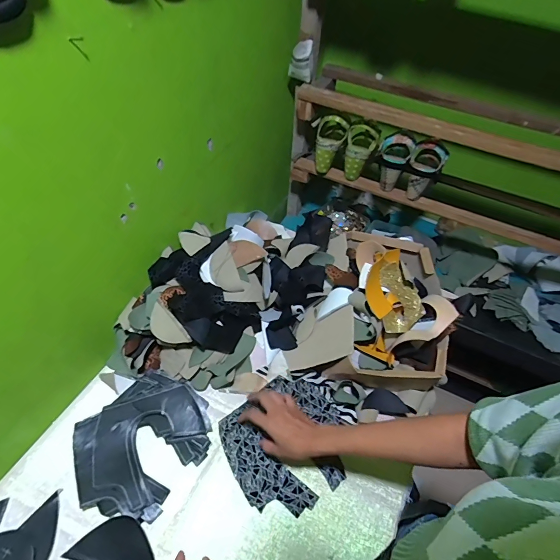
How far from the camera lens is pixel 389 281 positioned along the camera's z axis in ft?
2.336

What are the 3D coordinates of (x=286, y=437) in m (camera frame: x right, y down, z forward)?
(0.010, 0.246, 0.541)

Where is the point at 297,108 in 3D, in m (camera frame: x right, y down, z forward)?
(0.048, -0.457, 0.951)

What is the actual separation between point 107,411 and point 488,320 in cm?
98.2

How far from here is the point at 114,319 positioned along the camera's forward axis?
65.7cm

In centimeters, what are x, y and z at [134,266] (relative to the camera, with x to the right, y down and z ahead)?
(-27.3, -2.6, 66.5)

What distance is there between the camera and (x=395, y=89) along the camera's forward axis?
946 mm

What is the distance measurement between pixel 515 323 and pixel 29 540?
3.872 ft

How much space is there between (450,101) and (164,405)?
3.180 ft

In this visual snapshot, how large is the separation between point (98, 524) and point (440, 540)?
51.1cm

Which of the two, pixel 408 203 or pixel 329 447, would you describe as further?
pixel 408 203

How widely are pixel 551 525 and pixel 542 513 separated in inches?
0.43

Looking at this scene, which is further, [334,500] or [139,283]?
[139,283]

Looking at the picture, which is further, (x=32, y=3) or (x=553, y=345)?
(x=553, y=345)

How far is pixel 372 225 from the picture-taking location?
46.29 inches

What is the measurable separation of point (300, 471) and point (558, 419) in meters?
0.431

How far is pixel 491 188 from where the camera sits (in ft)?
3.355

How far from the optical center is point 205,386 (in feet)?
2.238

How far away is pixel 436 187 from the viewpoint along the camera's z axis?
1068 millimetres

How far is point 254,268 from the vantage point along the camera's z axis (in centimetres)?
74.2

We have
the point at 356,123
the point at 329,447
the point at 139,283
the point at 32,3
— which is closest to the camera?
the point at 32,3

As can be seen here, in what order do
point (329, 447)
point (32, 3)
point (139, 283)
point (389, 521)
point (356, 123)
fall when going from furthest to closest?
point (356, 123), point (139, 283), point (389, 521), point (329, 447), point (32, 3)

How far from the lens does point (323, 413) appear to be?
652 millimetres
